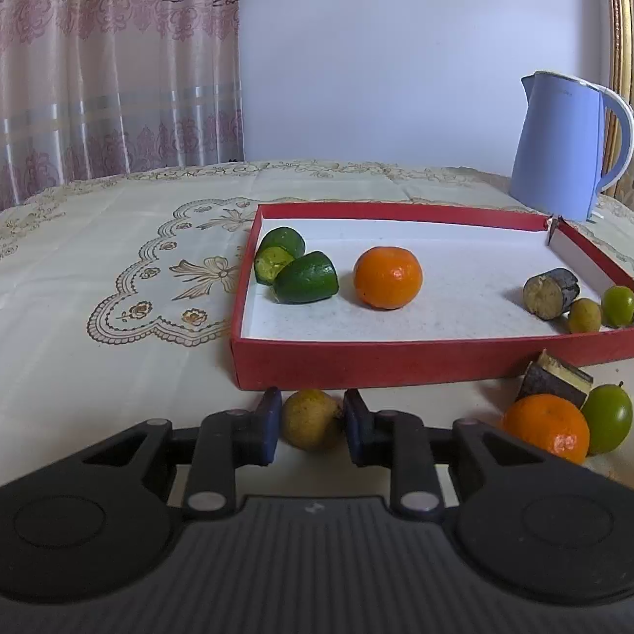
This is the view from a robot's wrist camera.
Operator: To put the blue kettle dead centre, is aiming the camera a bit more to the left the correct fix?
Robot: no
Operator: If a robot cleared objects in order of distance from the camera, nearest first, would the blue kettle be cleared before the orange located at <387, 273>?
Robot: no
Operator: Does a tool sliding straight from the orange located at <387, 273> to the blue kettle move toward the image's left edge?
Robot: no
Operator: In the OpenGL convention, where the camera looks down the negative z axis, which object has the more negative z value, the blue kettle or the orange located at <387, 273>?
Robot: the blue kettle
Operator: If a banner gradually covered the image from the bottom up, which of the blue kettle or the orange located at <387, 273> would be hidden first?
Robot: the orange
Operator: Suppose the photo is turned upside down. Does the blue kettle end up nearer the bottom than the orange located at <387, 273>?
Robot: yes
